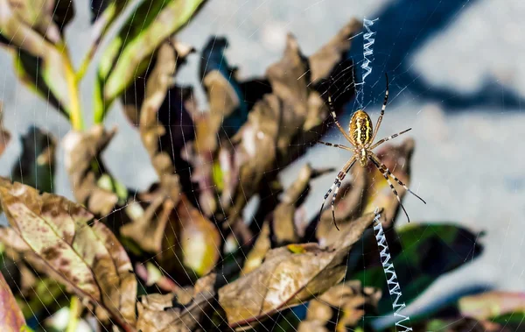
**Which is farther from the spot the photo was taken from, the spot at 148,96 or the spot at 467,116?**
spot at 467,116

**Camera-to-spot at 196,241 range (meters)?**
0.202

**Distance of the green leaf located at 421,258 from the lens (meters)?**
0.220

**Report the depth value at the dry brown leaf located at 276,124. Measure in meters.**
0.204

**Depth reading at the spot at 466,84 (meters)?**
0.239

